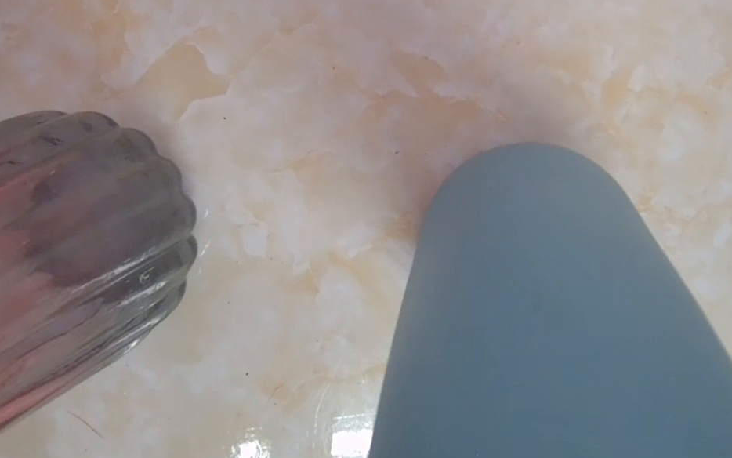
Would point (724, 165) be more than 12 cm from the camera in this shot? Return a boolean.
true
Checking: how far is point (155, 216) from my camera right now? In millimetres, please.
206 mm
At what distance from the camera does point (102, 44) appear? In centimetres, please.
24.2 cm
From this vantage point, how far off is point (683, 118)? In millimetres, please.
265 mm
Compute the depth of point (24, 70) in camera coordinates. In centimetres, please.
24.3 cm
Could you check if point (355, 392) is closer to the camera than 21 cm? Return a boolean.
false
